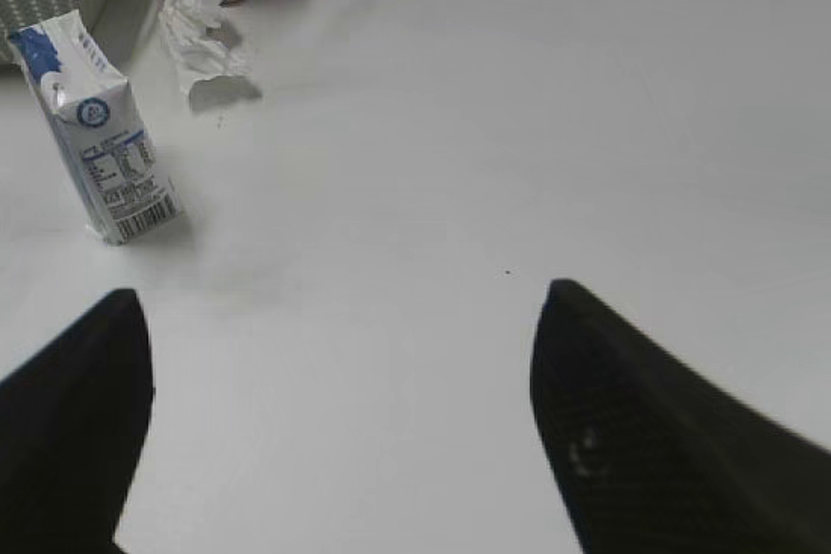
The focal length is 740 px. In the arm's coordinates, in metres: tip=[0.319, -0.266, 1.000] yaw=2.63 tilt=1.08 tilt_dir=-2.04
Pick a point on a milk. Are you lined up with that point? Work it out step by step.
Milk: pixel (97, 133)
Where the gripper would land if lowered straight down: below the image
Offset right in the image ~ -0.124 m
Offset up in the image ~ 0.183 m
Image right, in the arm's axes = (cos(yaw), sin(yaw)) = (cos(2.63), sin(2.63)) = (-0.872, 0.490)
Image up, in the arm's axes = (-sin(yaw), cos(yaw)) = (-0.490, -0.872)
Move = offset right * image right + offset up * image up = -0.124 * (-0.872, 0.490) + 0.183 * (-0.490, -0.872) = (0.018, -0.220) m
Goal = tip + move = (0.319, -0.266) + (0.018, -0.220) = (0.337, -0.486) m
Distance to move = sqrt(0.018**2 + (-0.220)**2) = 0.221 m
Lined up (within 0.02 m)? 0.221 >= 0.02, so no
